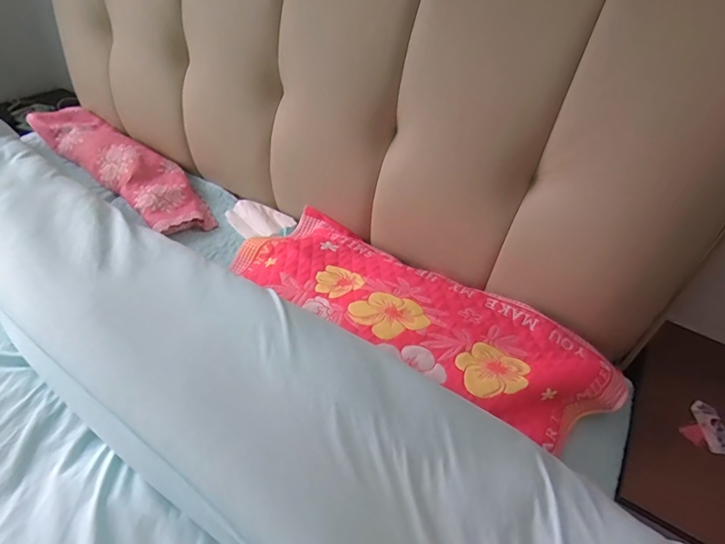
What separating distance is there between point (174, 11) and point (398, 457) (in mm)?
1070

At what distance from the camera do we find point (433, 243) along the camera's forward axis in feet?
3.517

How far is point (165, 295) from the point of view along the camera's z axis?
2.292ft

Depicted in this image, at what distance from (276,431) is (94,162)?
103.5 cm

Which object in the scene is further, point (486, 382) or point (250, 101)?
point (250, 101)

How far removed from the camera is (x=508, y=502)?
1.857 feet

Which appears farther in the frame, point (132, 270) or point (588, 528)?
point (132, 270)

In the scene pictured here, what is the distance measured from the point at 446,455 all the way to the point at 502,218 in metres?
0.552

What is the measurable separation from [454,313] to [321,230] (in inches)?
15.08

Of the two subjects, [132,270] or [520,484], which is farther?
[132,270]

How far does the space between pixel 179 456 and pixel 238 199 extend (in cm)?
79.9

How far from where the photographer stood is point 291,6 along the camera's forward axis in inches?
34.30

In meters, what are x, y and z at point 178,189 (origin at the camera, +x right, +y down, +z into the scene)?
(-0.481, -0.216, 1.172)

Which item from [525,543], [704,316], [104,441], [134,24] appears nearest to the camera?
[525,543]

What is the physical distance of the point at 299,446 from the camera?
578 millimetres

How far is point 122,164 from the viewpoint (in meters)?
1.207

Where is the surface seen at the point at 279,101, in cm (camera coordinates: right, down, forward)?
(-18.5, -38.0, 100.0)

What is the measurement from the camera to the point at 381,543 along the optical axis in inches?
21.05

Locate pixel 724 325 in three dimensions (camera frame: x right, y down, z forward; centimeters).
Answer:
(78.0, 11.6, 99.0)

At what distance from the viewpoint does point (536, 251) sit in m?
1.021

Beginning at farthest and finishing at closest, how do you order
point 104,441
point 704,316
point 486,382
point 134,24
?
point 134,24, point 704,316, point 486,382, point 104,441

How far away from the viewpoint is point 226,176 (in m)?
1.226

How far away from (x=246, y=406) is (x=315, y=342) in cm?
13.1
